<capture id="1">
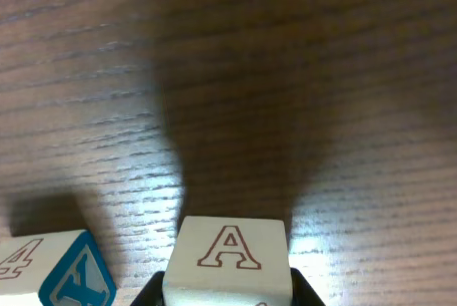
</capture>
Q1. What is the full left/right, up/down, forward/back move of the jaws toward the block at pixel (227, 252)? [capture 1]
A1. Right 0.1in; up 0.7in; back 0.1in.

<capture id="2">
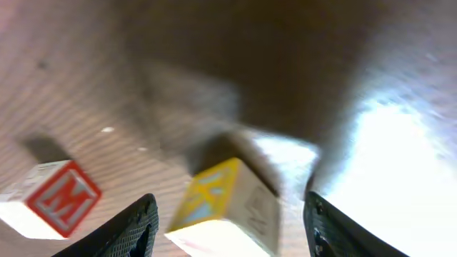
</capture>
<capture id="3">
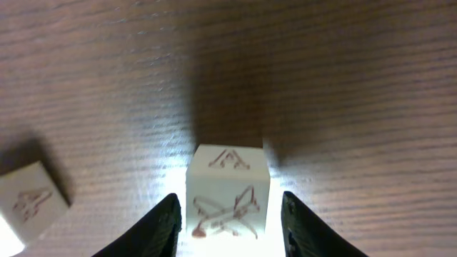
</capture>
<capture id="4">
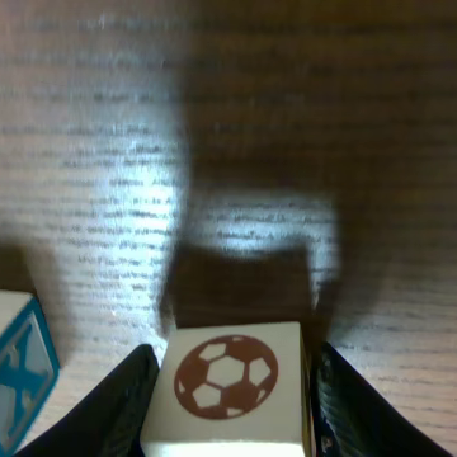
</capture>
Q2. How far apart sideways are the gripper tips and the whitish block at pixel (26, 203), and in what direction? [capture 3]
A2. Left 3.6in.

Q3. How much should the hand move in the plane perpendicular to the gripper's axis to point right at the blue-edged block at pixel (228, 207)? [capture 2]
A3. Right 0.0in; up 0.6in.

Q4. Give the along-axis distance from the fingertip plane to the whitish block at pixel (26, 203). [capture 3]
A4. 0.3in.

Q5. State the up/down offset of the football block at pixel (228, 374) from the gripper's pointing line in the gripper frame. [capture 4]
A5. Up 0.4in.

